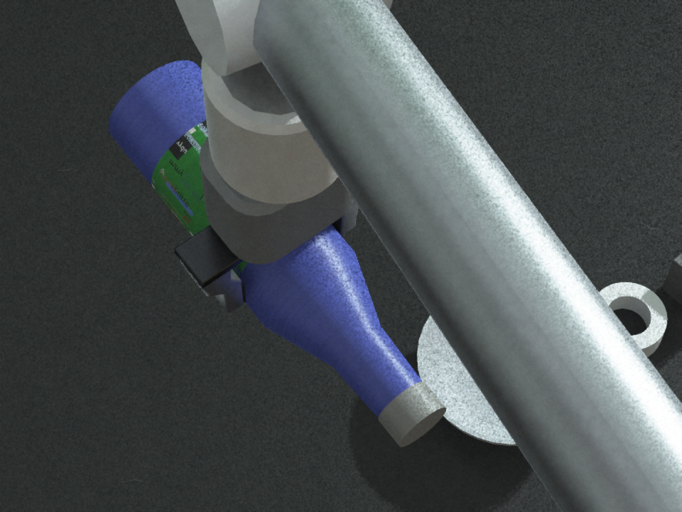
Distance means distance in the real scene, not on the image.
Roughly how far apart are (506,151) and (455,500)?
0.953ft

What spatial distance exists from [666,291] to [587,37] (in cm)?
23.7

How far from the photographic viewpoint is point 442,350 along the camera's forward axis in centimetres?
115.8

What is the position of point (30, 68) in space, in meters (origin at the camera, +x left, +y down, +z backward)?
(0.245, -0.148, -1.302)

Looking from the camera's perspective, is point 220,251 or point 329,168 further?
point 220,251

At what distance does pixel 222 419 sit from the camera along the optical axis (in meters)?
1.149

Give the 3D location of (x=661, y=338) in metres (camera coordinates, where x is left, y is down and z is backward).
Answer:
(-0.227, 0.058, -1.166)

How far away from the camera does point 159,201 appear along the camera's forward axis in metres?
1.240

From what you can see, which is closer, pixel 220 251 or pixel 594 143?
pixel 220 251

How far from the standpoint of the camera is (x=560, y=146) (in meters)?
1.268

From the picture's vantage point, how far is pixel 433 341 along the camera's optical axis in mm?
1150

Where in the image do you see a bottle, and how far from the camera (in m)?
(290, 287), 0.816 m

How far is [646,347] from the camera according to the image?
115.8 centimetres

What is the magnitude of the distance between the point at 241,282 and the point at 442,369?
1.200ft

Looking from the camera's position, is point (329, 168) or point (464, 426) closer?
point (329, 168)

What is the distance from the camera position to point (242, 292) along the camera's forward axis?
32.64 inches

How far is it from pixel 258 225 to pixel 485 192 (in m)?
0.231

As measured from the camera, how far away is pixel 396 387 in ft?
2.650
